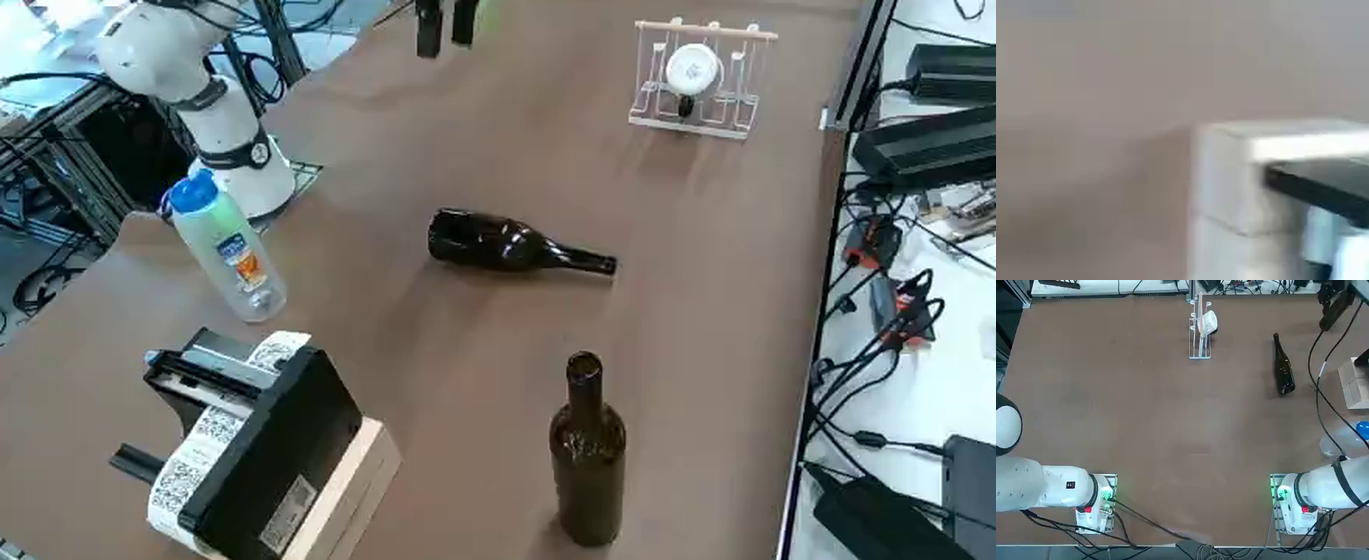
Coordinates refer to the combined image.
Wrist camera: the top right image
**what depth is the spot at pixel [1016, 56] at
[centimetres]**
Approximately 51.3 cm

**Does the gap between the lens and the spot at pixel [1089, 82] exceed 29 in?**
No

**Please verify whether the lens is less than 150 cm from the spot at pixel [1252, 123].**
Yes

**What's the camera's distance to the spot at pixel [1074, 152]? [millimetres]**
Approximately 559 mm

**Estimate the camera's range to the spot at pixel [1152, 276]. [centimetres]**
Approximately 63.5 cm

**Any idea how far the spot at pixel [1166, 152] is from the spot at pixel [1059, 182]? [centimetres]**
Approximately 12.7 cm

